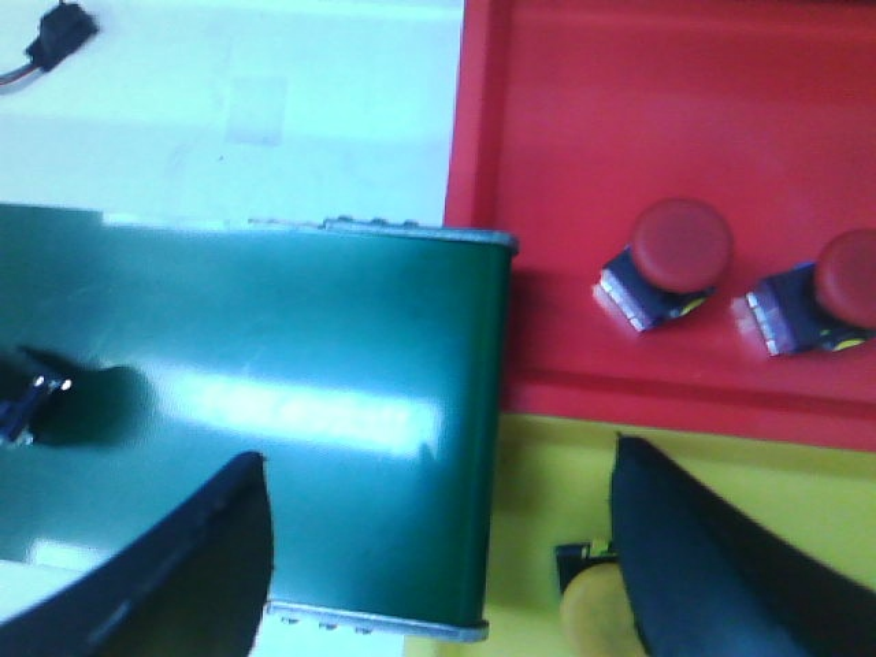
Question: Which sideways direction, right or left, would bring the gripper nearer to the red button located at (682, 240) as the camera sees it?
[a] left
[b] right
Answer: b

Question: If a tool sits on the left side of the red button located at (682, 240) in the camera's view and pushes it sideways, will the red button located at (682, 240) move away from the gripper?
[a] yes
[b] no
Answer: a

Question: Right or left: which direction should I push the red tray located at (607, 108) to widen its gap from the photo's centre line?
[a] left
[b] right
Answer: b

Question: Sorting detections by x ascending, would the red tray located at (607, 108) come after or before an object sitting exactly at the image centre?
[a] before
[b] after
Answer: b

